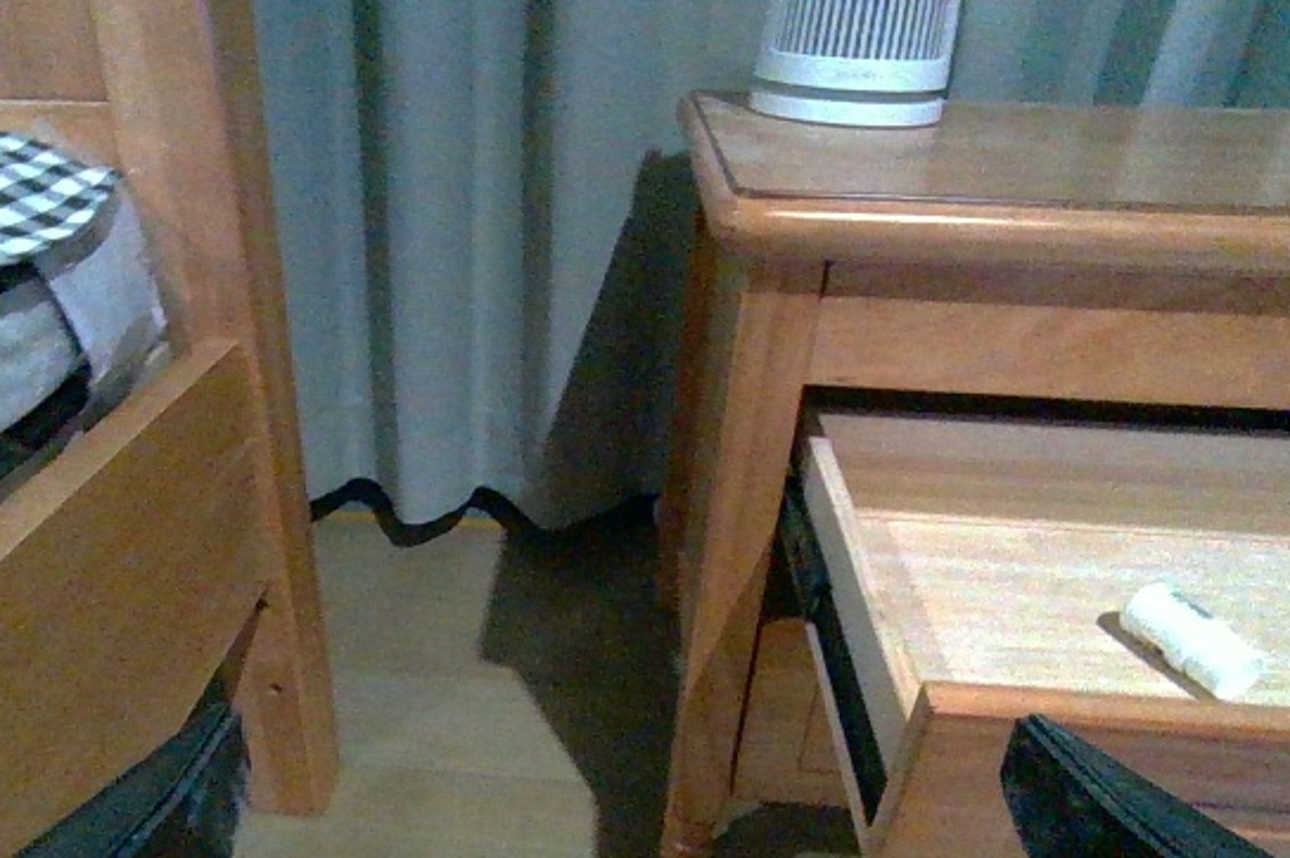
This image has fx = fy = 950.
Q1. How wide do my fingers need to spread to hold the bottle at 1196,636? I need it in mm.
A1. 24 millimeters

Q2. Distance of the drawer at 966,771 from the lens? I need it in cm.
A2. 25.9 centimeters

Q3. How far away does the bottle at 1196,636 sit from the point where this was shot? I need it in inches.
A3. 12.4 inches

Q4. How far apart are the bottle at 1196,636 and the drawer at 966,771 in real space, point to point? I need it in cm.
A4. 12.3 centimeters

